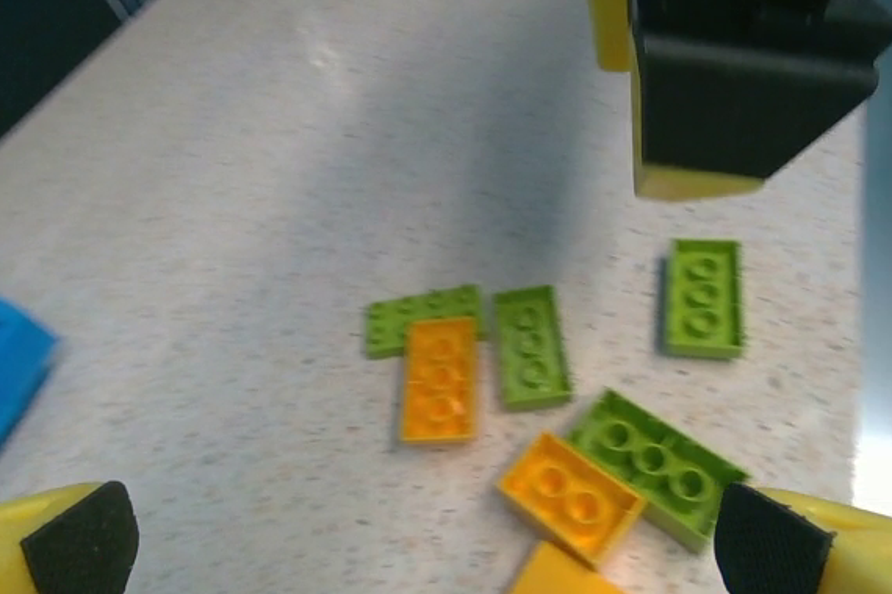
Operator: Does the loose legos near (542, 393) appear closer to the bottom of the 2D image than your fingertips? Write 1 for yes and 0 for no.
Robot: 0.
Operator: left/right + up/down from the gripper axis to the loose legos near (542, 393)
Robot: It's 5.4 centimeters right and 9.5 centimeters down.
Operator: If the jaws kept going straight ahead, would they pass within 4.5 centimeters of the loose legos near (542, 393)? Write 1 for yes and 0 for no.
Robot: 0
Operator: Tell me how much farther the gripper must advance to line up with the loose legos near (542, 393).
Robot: The loose legos near (542, 393): 16.4 centimeters.
